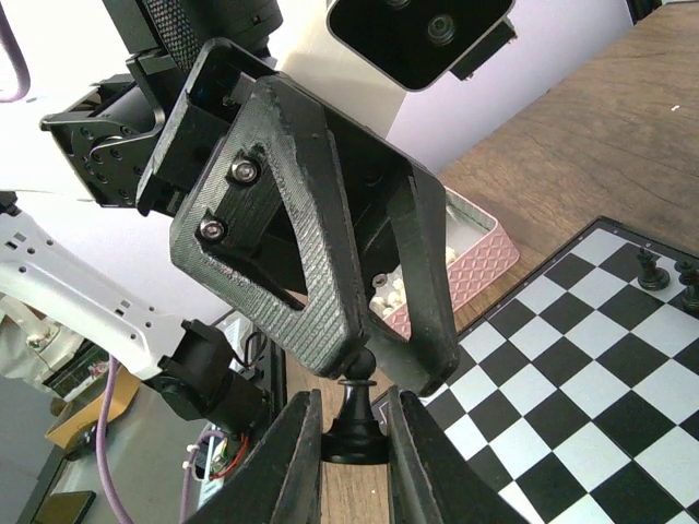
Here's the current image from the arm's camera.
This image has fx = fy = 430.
Compared with pixel (47, 79), is the black pawn seen at (355, 426) farther from the camera? True or false? false
What's the camera's distance to pixel (212, 456)? Use centimetres. Reply in plain English. Seen from the camera, pixel (212, 456) lies at a depth of 52 centimeters.
Please compute the straight-line distance between the black pawn seen at (355, 426) and pixel (617, 88). Use centimetres. Reply in plain English. Between the black pawn seen at (355, 426) and pixel (617, 88), the distance is 61 centimeters.
how far away is pixel (47, 79) from pixel (212, 456)
Use centimetres. Reply in plain English. The distance from pixel (212, 456) to pixel (47, 79) is 54 centimeters.
Could you check if pixel (322, 358) is closer to the camera than 20 centimeters? True or false? true
Give me the direct distance from pixel (404, 492) to pixel (339, 308). Use centimetres. Reply in plain English. Pixel (339, 308) lies at a distance from pixel (404, 492) of about 4 centimeters.
How far would I have to move to get from pixel (232, 390) to pixel (322, 358) in a straight line? Use centimetres. Reply in plain English. Between pixel (232, 390) and pixel (322, 358), the distance is 43 centimeters.
